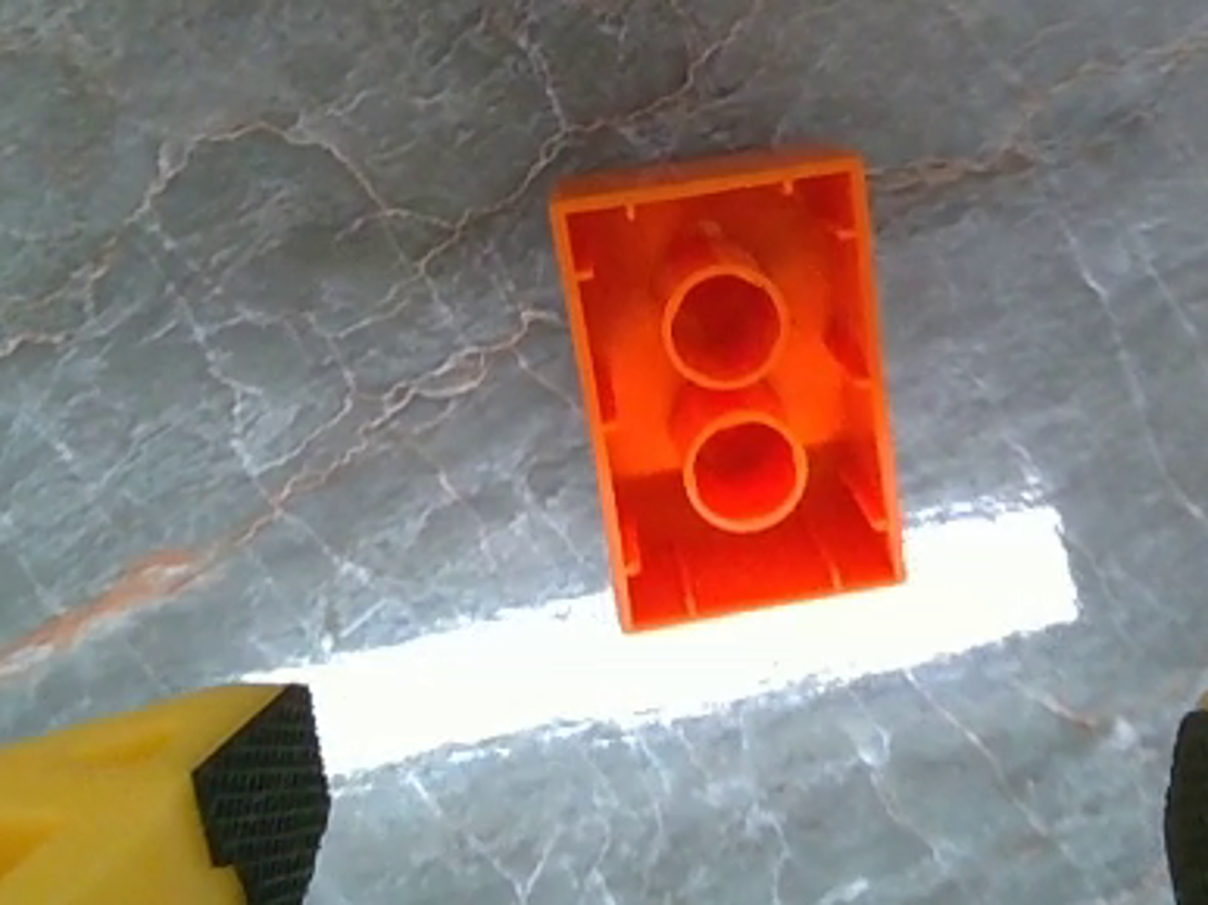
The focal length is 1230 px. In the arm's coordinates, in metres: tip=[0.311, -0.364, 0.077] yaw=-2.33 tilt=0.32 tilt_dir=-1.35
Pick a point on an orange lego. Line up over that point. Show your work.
Orange lego: at (722, 294)
Spot straight below the gripper: (681, 541)
Offset right in the picture ~ 0.006 m
Offset up in the picture ~ 0.027 m
Picture right, in the arm's axes = (cos(yaw), sin(yaw)) = (cos(-2.33), sin(-2.33)) = (-0.688, -0.725)
Picture up, in the arm's axes = (-sin(yaw), cos(yaw)) = (0.725, -0.688)
Move = offset right * picture right + offset up * picture up = 0.006 * (-0.688, -0.725) + 0.027 * (0.725, -0.688) = (0.015, -0.023) m
Target = tip + move = (0.311, -0.364) + (0.015, -0.023) = (0.326, -0.387) m
Distance to move = sqrt(0.015**2 + (-0.023)**2) = 0.027 m
Lined up to begin with (within 0.02 m)? 0.027 >= 0.02, so no
